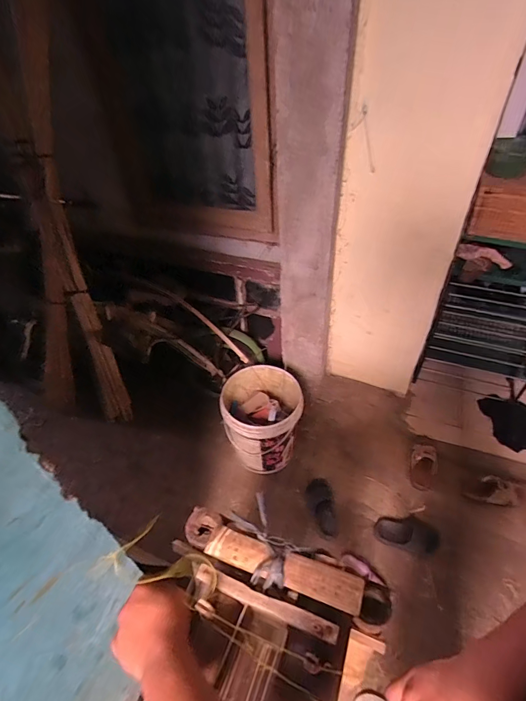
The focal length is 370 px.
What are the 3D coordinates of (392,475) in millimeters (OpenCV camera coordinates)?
(543, 523, 1572)

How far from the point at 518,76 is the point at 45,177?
74.48 inches

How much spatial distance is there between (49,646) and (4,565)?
0.242m

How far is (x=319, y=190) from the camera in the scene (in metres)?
1.105

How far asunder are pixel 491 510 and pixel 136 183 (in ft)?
6.181

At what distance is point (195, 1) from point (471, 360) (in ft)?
5.859

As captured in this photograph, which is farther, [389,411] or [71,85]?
[389,411]

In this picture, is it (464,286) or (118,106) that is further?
(464,286)

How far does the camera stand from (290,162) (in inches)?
41.61

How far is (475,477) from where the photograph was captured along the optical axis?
4.963ft

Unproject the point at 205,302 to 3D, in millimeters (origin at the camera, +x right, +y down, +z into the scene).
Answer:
(-252, -212, 1648)

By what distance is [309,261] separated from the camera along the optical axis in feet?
4.188

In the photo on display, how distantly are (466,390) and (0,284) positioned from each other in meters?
2.187

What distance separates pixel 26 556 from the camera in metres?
0.493

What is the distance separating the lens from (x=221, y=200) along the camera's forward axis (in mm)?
1573

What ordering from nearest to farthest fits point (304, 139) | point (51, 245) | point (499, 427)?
point (304, 139) → point (51, 245) → point (499, 427)

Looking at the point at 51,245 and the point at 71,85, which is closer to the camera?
the point at 71,85

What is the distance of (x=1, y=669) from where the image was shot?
1.709 feet

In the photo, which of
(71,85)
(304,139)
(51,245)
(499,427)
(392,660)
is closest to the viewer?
(304,139)

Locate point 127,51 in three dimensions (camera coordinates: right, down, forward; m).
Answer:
(-0.452, -0.993, 1.244)

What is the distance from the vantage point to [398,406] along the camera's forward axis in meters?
1.771

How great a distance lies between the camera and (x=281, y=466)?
5.129 ft

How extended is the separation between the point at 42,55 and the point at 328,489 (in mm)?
1833
